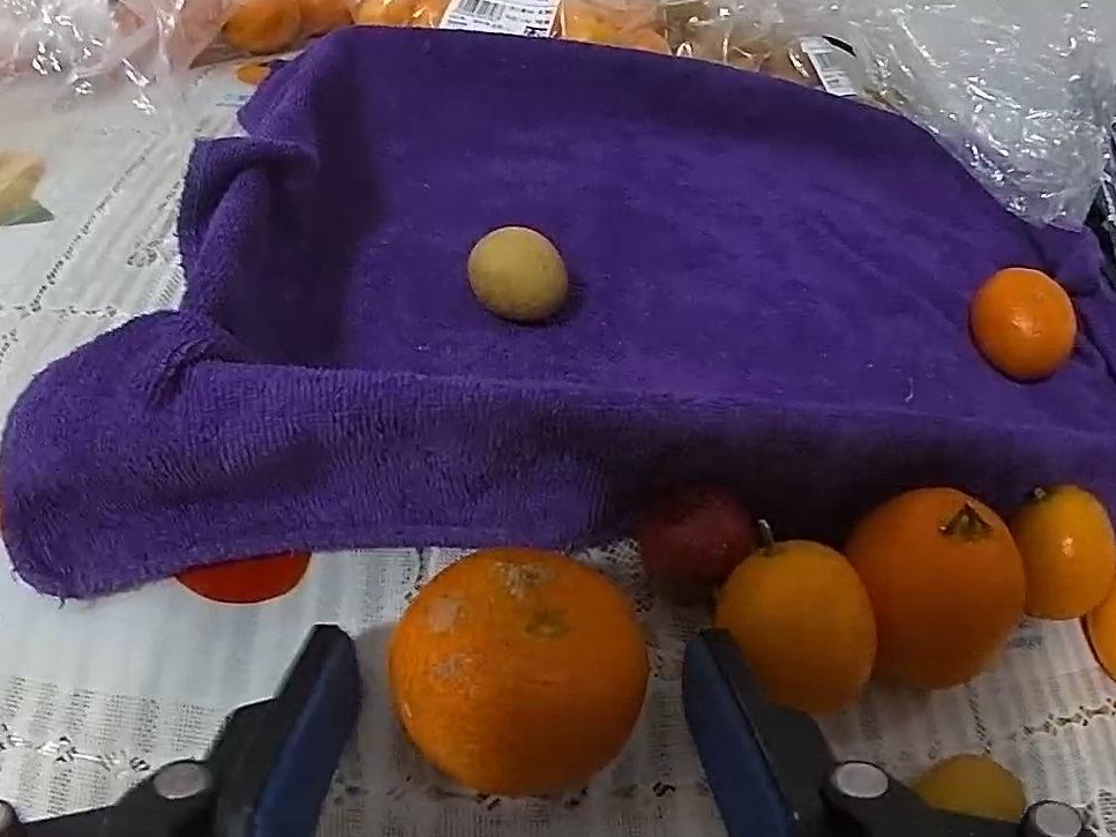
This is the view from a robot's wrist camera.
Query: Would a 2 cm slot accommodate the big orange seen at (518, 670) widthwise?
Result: no
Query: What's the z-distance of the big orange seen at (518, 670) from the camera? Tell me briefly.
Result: The big orange seen at (518, 670) is at a depth of 10 cm.
